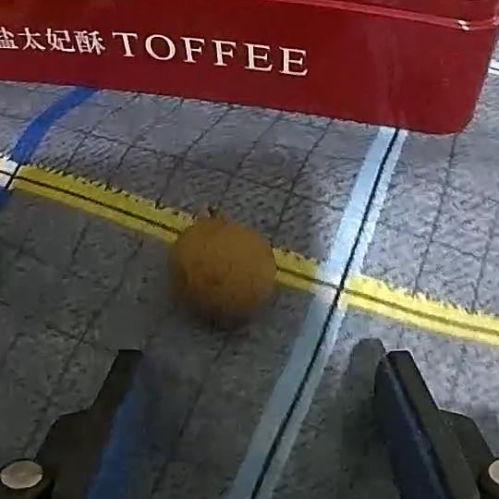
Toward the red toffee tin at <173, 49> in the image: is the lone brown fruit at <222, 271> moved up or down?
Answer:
up
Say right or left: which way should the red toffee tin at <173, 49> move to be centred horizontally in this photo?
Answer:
right
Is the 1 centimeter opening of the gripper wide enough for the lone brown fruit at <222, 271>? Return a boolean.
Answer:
False
